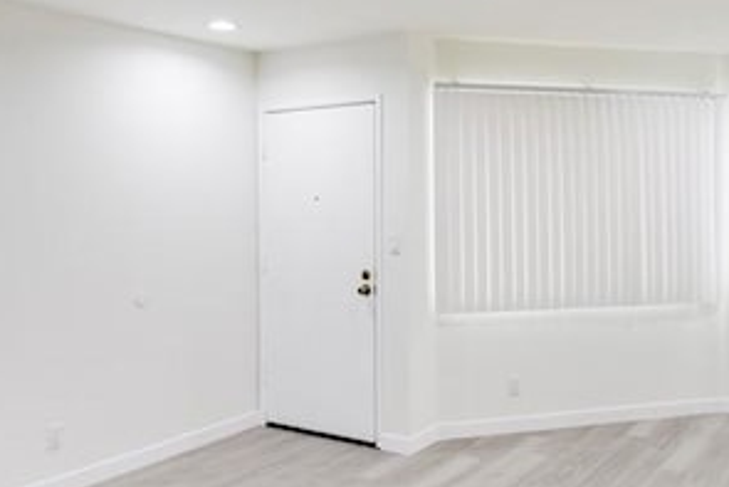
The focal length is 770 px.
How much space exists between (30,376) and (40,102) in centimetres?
137

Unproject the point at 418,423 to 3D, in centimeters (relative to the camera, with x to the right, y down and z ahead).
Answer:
(34, 106, 461)

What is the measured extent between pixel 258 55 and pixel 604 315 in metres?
2.86

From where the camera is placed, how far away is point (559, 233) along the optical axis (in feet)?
15.9

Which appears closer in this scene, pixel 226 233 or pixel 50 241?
pixel 50 241

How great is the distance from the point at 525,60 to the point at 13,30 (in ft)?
9.35

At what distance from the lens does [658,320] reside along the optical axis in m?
5.01

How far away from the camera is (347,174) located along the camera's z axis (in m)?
4.77

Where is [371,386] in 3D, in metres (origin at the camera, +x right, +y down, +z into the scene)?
(0.06, 0.86, 4.73)

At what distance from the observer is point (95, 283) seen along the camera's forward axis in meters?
4.35

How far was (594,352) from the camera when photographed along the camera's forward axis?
16.2 ft

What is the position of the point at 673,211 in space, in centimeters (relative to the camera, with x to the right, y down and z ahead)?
(208, -22, 494)

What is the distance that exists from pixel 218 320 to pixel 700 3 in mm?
3376

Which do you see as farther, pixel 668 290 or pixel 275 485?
pixel 668 290

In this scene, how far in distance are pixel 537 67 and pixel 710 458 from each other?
257 centimetres

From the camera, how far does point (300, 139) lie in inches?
196

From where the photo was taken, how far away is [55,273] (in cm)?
417

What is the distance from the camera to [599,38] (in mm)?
4512

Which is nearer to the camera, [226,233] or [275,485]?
[275,485]

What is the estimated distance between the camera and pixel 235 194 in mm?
5105

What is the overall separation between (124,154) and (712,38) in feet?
11.5
